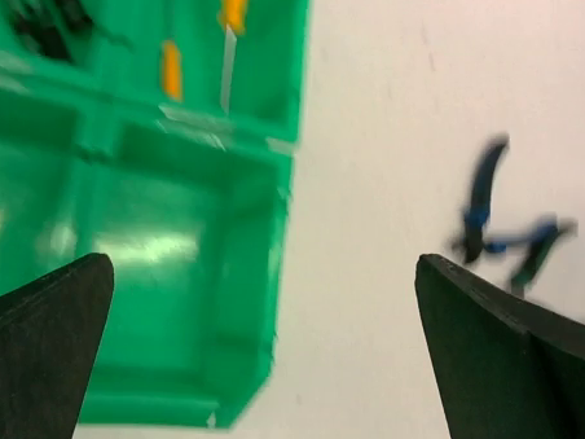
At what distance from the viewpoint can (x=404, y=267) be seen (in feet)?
1.471

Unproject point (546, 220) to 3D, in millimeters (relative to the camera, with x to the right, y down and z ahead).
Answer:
(272, 1, 543)

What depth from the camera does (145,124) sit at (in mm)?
280

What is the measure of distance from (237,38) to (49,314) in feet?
1.089

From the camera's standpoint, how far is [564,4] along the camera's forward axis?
626 mm

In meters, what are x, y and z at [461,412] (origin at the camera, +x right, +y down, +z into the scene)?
(0.038, 0.044, 0.116)

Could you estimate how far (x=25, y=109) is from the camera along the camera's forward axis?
0.268 m

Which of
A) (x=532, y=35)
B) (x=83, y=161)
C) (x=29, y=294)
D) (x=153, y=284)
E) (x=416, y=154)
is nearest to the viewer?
(x=29, y=294)

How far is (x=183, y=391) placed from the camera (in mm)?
315

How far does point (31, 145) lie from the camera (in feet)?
1.027

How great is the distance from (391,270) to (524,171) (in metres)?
0.213

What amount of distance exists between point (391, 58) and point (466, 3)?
5.48 inches

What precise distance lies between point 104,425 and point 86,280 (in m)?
0.232

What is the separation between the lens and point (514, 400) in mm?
89

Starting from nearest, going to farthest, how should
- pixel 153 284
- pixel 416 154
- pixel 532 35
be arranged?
pixel 153 284 < pixel 416 154 < pixel 532 35

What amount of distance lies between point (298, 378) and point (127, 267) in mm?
153

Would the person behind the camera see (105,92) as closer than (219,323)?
Yes

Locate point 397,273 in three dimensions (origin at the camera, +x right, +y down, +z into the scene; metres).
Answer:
(0.092, 0.047, 0.444)

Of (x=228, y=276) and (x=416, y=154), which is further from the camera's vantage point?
(x=416, y=154)

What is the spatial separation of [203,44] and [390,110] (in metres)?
0.182

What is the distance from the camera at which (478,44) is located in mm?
539

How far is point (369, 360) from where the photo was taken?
418mm

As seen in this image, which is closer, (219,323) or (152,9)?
(219,323)
